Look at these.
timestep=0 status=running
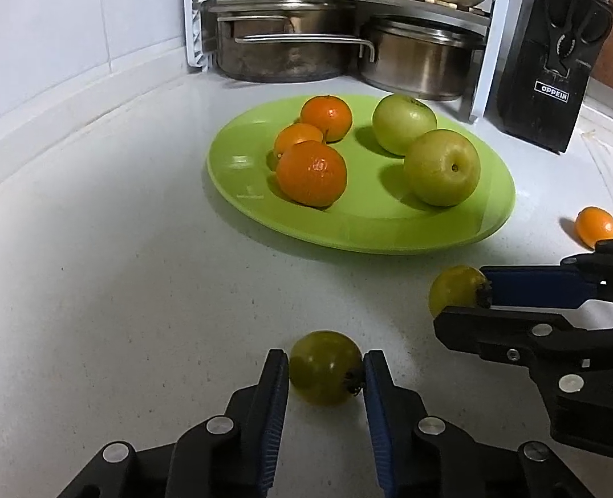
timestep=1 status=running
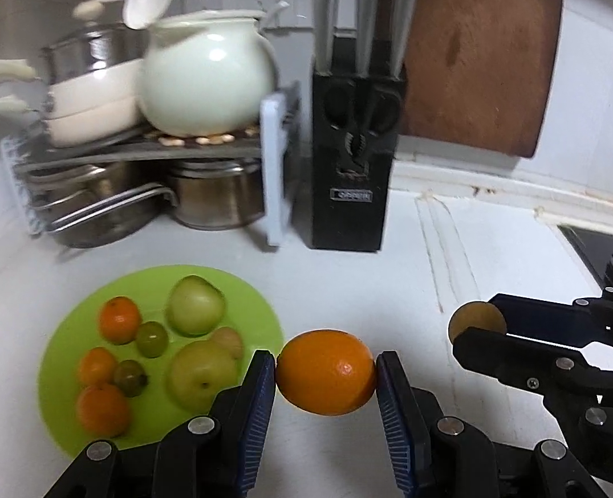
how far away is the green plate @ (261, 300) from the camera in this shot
304 mm

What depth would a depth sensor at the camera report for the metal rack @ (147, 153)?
330 mm

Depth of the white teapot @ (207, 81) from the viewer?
290 mm

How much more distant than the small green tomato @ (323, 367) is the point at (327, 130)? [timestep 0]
147 mm

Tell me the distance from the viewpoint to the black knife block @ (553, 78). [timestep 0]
278 mm

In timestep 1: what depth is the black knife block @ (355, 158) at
343 mm

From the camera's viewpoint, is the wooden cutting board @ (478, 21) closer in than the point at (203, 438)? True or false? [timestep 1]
false

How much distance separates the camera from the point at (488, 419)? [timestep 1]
221 mm

